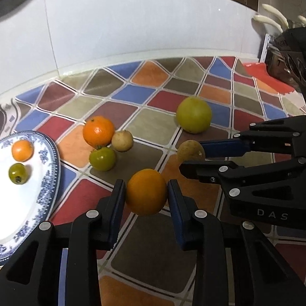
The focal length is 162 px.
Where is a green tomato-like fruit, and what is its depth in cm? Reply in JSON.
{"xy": [103, 158], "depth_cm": 17.0}
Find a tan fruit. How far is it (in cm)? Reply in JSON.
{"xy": [122, 140], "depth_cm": 19.0}
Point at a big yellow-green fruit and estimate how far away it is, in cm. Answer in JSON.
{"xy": [194, 118], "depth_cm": 19.9}
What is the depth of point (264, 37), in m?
0.437
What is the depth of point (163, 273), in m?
0.103
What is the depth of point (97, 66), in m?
0.319
